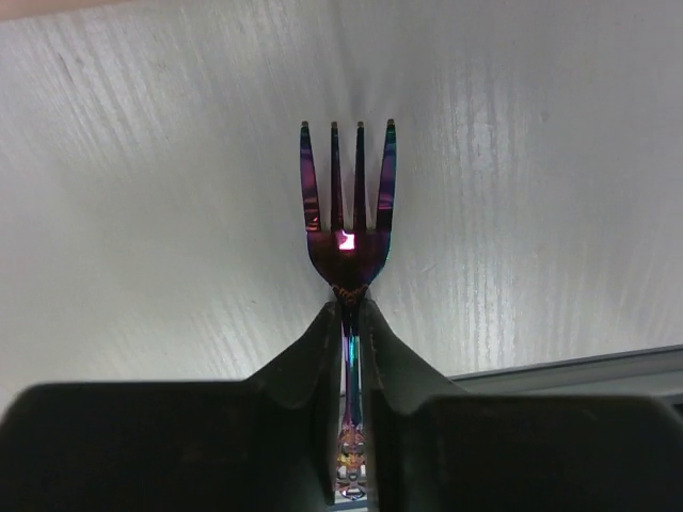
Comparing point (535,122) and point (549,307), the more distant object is point (549,307).
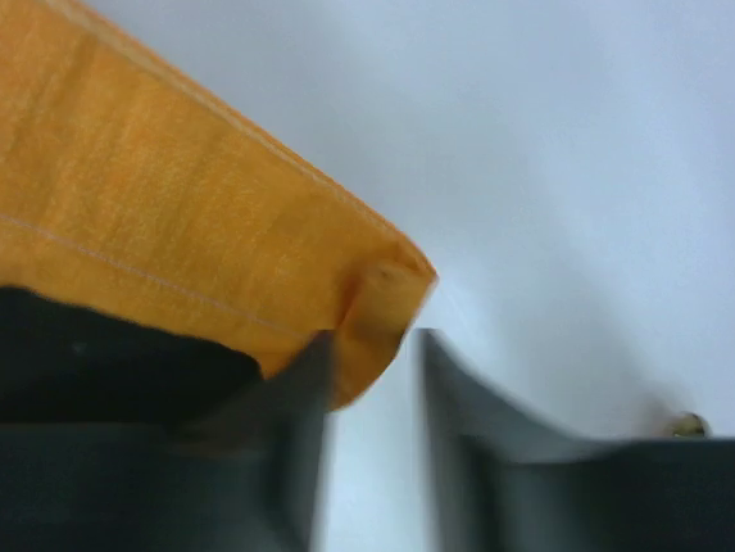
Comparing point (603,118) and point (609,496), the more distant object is point (603,118).
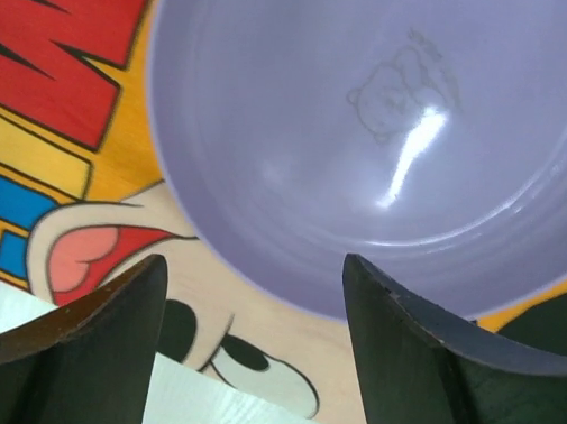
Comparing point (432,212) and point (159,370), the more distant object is point (159,370).
